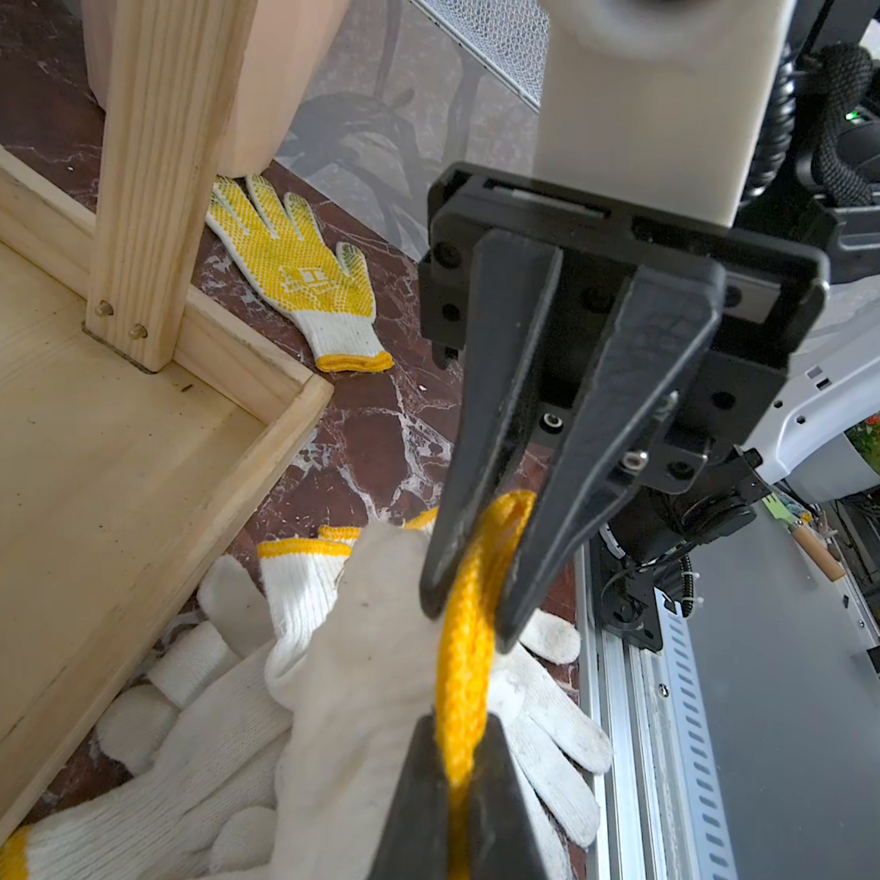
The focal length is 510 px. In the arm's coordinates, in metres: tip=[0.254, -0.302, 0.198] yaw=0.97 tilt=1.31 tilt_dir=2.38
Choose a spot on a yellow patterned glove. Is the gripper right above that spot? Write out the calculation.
Yellow patterned glove: pixel (310, 282)
Spot straight below the gripper: (249, 873)
Offset right in the image ~ -0.059 m (measured parallel to the ground, though from here the point appears right of the landing spot)
Offset up in the image ~ 0.391 m
Image right, in the arm's axes = (cos(yaw), sin(yaw)) = (cos(0.97), sin(0.97)) = (0.565, 0.825)
Image up, in the arm's axes = (-sin(yaw), cos(yaw)) = (-0.825, 0.565)
Move = offset right * image right + offset up * image up = -0.059 * (0.565, 0.825) + 0.391 * (-0.825, 0.565) = (-0.356, 0.172) m
Goal = tip + move = (0.254, -0.302) + (-0.356, 0.172) = (-0.102, -0.130) m
Length of the move = sqrt((-0.356)**2 + 0.172**2) = 0.395 m
Lined up (within 0.02 m)? 0.395 >= 0.02, so no
